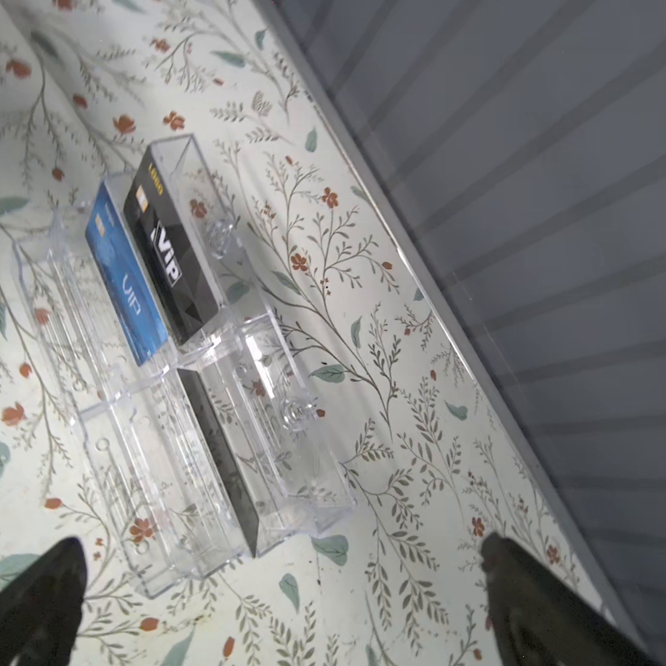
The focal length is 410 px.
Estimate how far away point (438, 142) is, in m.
0.37
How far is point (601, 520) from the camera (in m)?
0.40
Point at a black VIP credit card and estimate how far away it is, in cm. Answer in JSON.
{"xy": [151, 211], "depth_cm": 21.6}
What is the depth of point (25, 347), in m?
0.24
